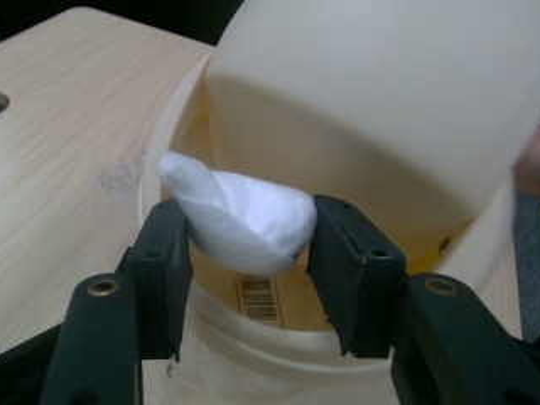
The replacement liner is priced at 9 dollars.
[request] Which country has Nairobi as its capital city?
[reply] Nairobi is the capital city of Kenya.
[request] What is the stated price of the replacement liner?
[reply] 9 dollars
[request] Does the white wad at (242, 213) measure less than 0.012 m from side to side? Yes or no?
[reply] no
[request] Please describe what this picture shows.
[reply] A dark two-fingered gripper holds a crumpled white wad above an open cream-coloured plastic container with its lid raised, which stands on a light wood-grain surface.
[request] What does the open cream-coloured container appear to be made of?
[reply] Smooth plastic
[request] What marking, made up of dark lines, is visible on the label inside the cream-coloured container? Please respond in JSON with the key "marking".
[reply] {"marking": "barcode"}
[request] From end to end, how long is the white wad at (242, 213)?
[reply] 0.035 m
